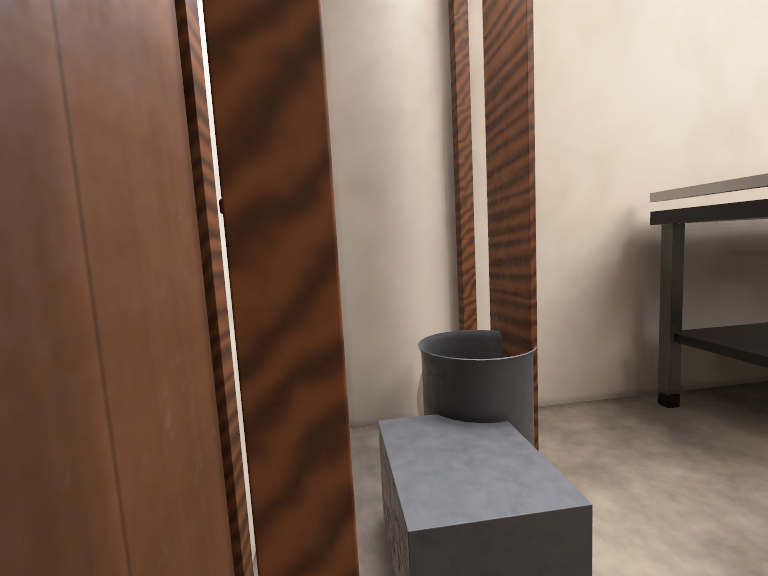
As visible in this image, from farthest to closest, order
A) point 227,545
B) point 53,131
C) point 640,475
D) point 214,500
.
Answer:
point 640,475 > point 227,545 > point 214,500 > point 53,131

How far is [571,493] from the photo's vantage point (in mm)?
770

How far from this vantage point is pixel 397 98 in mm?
1639

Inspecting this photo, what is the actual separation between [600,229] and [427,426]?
131.2cm

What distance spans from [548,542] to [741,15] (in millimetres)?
2409

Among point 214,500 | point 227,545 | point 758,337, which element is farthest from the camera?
point 758,337

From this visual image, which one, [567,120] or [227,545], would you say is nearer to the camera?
[227,545]

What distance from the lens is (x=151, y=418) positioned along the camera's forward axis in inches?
21.11

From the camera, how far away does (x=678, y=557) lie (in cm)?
97.0

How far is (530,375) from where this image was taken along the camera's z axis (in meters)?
1.129

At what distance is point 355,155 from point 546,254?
3.129ft

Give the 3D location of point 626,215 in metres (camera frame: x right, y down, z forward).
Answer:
(1.117, -0.334, 1.827)

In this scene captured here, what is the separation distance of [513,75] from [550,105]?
2.318 feet

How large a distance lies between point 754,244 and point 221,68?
8.401ft

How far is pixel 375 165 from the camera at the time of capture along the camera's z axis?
5.429 ft

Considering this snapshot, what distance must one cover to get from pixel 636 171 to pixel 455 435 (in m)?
1.547

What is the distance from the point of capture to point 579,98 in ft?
5.711

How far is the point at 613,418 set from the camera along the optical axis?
171.1 cm

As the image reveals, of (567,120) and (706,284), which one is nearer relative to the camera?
(567,120)

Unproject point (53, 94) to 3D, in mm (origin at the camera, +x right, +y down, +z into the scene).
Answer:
(-320, -188, 384)

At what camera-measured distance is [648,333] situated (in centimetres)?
190.4

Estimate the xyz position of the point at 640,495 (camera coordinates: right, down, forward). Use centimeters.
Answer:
(78.0, 63.1, 120.5)

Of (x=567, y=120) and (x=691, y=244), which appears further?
(x=691, y=244)
